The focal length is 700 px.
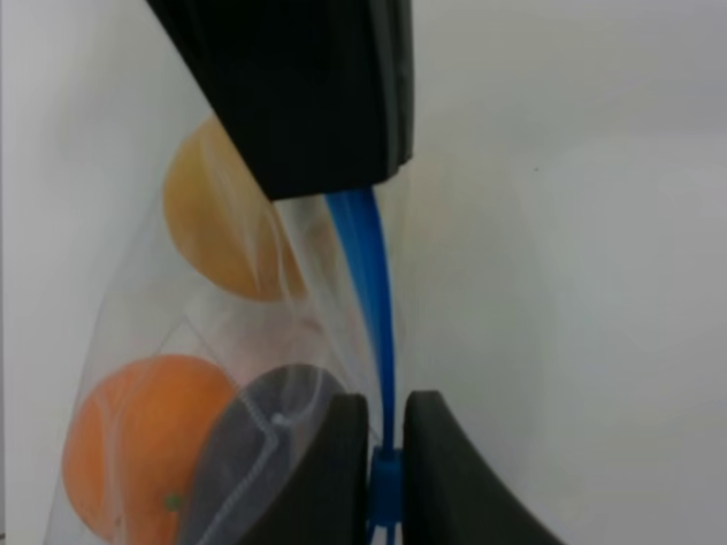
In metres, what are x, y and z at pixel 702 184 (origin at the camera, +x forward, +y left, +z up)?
(0.210, -0.101, 0.026)

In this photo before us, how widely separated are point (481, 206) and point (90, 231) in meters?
0.248

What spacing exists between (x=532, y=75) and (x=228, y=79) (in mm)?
174

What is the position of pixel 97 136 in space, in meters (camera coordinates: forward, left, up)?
(0.397, 0.150, 0.077)

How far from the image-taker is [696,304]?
0.693 ft

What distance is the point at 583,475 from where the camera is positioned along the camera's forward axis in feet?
0.762

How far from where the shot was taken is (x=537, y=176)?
24.0cm

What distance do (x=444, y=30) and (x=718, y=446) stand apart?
168mm

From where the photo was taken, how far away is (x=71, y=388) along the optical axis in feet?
1.354

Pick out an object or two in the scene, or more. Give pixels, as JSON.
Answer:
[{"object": "dark eggplant", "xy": [266, 416]}, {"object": "yellow pear", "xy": [213, 216]}]

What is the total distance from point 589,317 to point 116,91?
0.284m

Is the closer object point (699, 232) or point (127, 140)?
point (699, 232)

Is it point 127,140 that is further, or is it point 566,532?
point 127,140

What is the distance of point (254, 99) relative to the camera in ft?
0.299

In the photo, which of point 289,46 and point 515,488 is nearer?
point 289,46

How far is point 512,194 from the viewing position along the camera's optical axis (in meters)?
0.245

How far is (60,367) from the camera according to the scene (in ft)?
1.381

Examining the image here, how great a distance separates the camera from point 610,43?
0.225 m
